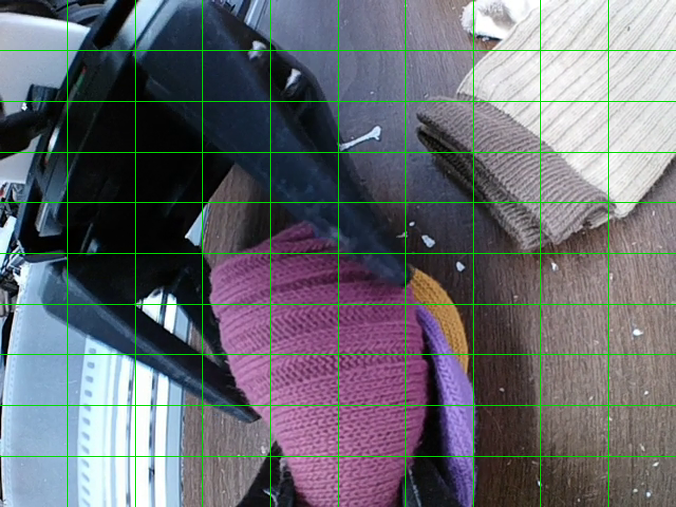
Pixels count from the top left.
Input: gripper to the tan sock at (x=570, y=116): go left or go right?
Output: Right for the tan sock at (x=570, y=116).
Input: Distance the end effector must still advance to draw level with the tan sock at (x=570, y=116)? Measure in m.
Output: Still 0.036 m.
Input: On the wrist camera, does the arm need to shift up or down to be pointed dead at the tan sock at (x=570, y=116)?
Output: Up, in the image.
